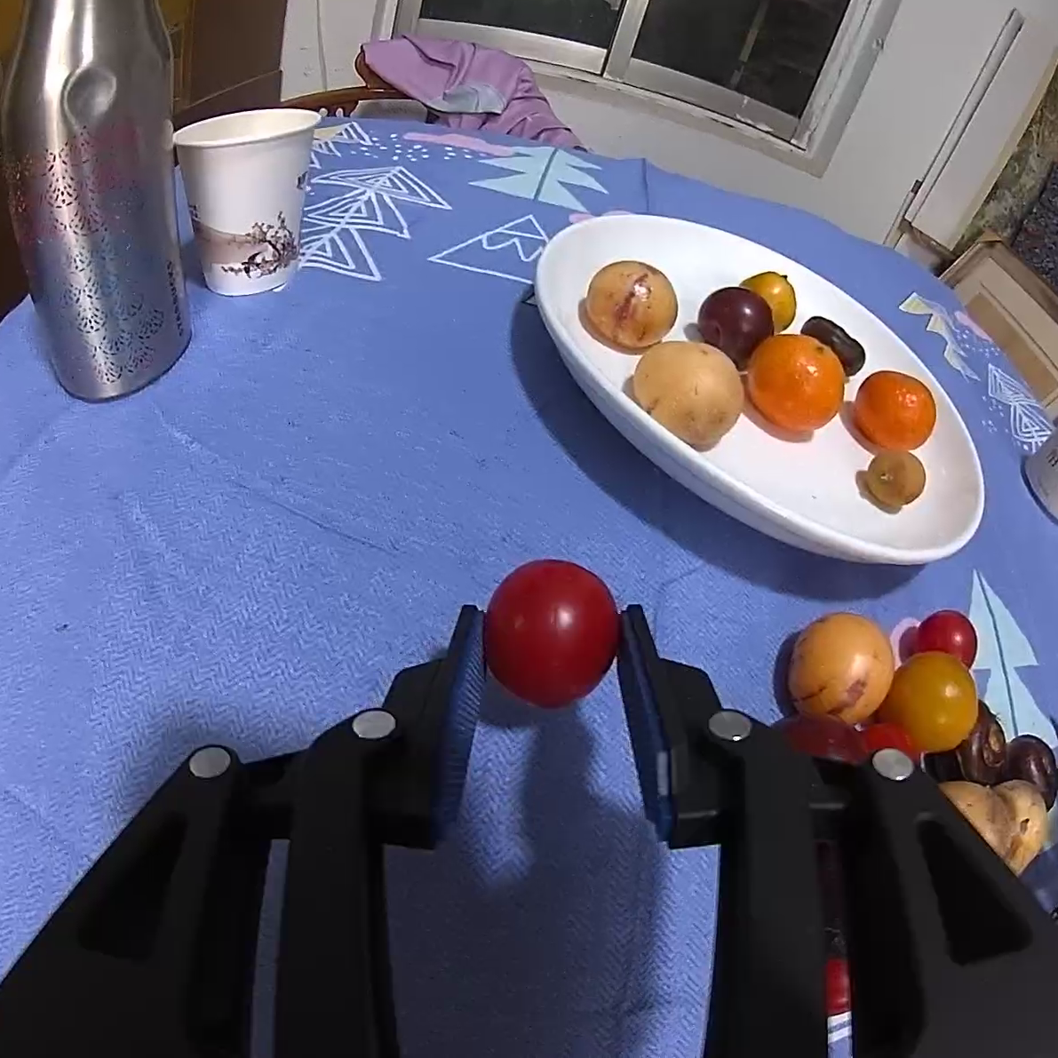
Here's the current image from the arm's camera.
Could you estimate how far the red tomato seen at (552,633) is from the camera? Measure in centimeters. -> 11.1
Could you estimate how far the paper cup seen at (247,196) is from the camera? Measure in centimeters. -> 19.1
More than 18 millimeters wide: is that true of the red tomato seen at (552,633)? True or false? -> true
